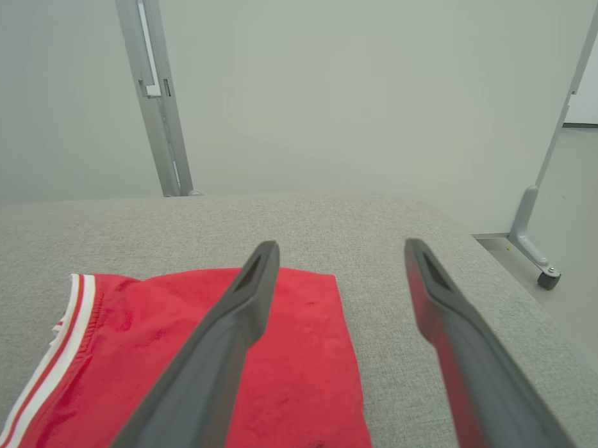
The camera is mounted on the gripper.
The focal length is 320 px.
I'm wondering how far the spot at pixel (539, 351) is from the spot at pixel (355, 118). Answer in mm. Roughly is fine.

634 mm

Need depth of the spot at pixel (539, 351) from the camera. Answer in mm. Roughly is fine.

245 mm

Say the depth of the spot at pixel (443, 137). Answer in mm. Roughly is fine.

789 mm

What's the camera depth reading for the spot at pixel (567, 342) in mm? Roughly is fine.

255 mm

